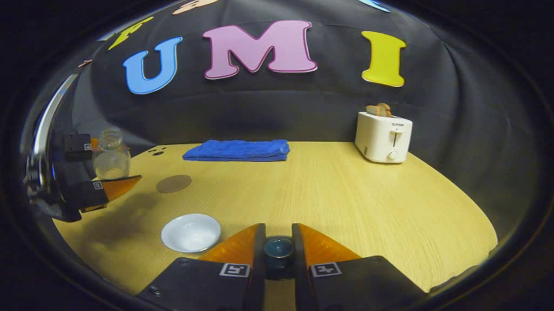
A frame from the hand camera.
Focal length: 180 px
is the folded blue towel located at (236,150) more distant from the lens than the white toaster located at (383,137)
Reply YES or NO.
YES

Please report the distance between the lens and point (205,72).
About 0.555 meters from the camera.

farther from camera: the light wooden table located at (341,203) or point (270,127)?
That would be point (270,127).

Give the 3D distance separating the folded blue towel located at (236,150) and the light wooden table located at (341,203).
Looks like 0.405 meters.

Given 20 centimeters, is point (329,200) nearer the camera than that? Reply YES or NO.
NO

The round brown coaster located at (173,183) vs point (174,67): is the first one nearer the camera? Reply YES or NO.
YES

